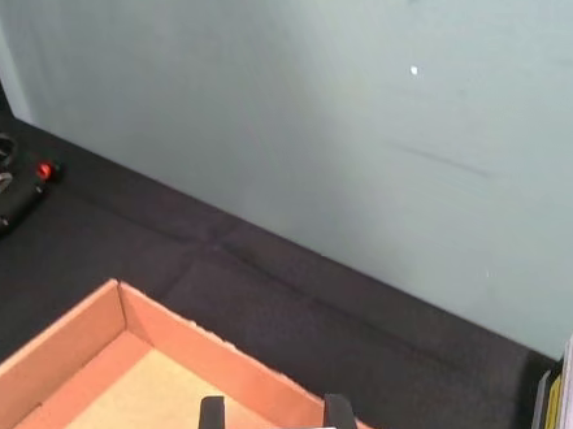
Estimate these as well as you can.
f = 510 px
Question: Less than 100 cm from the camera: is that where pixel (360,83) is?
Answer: Yes.

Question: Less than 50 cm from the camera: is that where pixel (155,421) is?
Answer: Yes.

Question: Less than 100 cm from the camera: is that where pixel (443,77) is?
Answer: Yes.

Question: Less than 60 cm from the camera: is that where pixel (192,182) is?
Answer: No.

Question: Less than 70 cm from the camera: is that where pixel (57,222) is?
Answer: Yes.

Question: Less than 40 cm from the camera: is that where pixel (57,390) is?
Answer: Yes.

